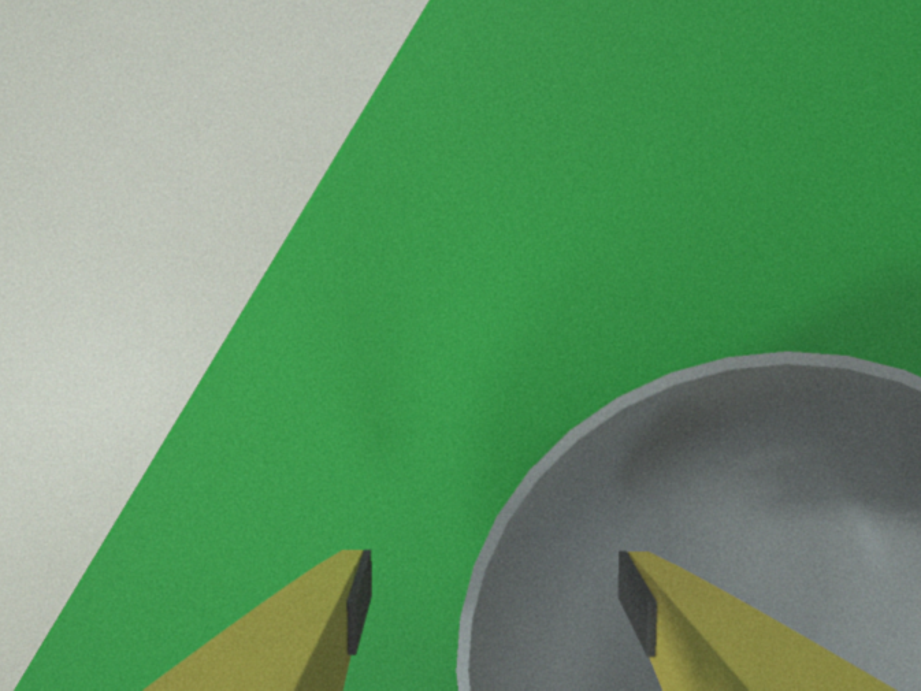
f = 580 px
1. closest to fingertips? the bowl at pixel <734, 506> / point <523, 164>
The bowl is closer.
2. Does point <429, 360> lie on the left-hand or right-hand side of the gripper?
The answer is left.
3. Give the along-axis distance from the fingertip plane to point <429, 360>.
Point <429, 360> is 1.2 in ahead.
4. Which direction, up or down in its own view, must the hand go to point right at point <429, 360>?
Should be up.
